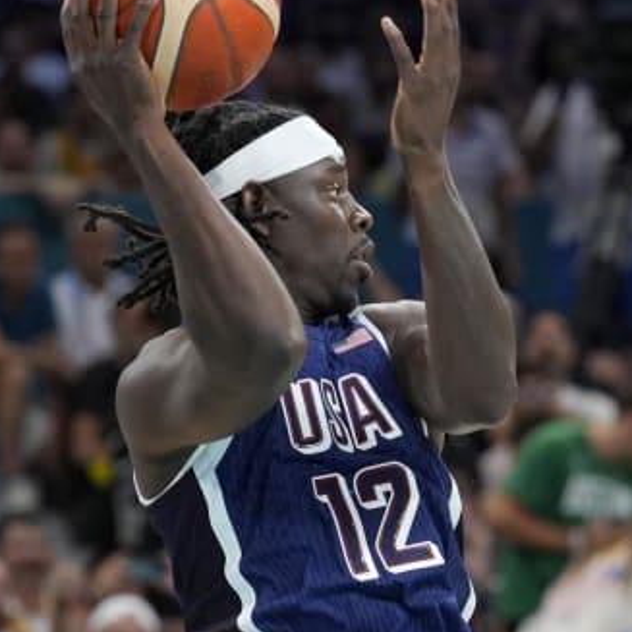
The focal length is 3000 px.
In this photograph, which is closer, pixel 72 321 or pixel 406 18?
pixel 72 321

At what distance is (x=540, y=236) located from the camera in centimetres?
1546

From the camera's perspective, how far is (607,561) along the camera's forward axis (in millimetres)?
11332

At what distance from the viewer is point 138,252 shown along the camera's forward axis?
210 inches

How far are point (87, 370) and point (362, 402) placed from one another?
324 inches

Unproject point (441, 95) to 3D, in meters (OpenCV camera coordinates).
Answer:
(0.21, -0.37, 5.04)

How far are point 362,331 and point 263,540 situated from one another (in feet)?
1.57

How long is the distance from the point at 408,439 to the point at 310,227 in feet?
1.33

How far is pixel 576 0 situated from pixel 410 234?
320 cm

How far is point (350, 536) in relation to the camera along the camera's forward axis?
16.6ft

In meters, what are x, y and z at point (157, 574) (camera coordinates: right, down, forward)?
(-0.65, 1.07, 12.30)

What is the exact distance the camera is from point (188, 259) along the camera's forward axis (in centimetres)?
472

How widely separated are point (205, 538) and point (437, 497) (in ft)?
1.37

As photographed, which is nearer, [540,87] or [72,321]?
[72,321]

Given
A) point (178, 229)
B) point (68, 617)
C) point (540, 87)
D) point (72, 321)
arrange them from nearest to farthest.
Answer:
1. point (178, 229)
2. point (68, 617)
3. point (72, 321)
4. point (540, 87)

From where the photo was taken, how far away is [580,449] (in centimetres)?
1170

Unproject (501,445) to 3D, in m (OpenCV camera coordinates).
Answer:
(0.80, 0.56, 12.96)

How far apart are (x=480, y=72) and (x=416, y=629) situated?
435 inches

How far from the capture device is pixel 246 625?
5.02 m

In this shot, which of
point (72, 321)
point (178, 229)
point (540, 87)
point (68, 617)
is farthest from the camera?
point (540, 87)

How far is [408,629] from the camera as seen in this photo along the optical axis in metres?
5.03

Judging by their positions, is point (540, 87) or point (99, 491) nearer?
point (99, 491)

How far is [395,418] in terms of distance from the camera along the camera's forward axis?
518 cm
